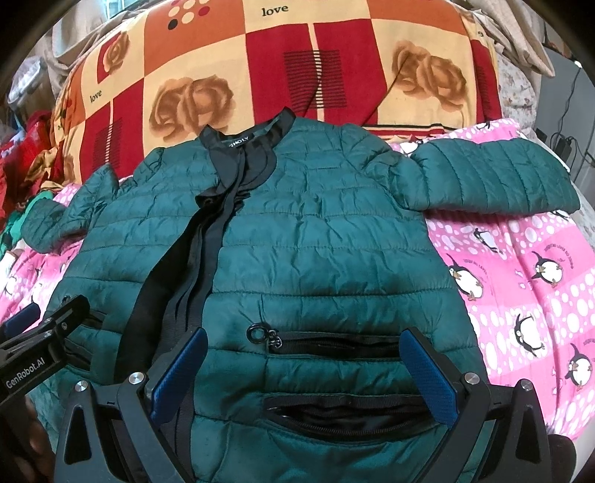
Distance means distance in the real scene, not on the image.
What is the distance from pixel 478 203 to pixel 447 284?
0.13 metres

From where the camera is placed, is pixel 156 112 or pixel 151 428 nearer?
pixel 151 428

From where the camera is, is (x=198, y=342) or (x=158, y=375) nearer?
(x=158, y=375)

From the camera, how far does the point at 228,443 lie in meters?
0.10

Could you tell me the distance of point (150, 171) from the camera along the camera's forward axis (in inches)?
13.09

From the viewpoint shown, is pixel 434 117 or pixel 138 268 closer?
pixel 138 268

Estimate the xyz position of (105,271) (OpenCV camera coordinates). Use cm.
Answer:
(-21.3, 0.8, 18.5)

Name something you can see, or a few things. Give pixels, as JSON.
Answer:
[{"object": "pink blanket", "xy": [528, 290]}]

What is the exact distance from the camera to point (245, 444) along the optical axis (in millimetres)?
99

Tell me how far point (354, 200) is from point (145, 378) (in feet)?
0.78

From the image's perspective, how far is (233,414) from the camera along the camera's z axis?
0.11 meters

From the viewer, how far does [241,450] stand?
0.10 metres

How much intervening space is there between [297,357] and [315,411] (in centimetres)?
3.6

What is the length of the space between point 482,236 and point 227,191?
343 mm

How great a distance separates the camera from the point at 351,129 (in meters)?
0.33

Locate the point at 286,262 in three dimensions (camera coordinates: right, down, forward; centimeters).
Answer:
(-1.1, 0.0, 18.0)

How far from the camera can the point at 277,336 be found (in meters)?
0.14

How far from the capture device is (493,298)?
17.6 cm
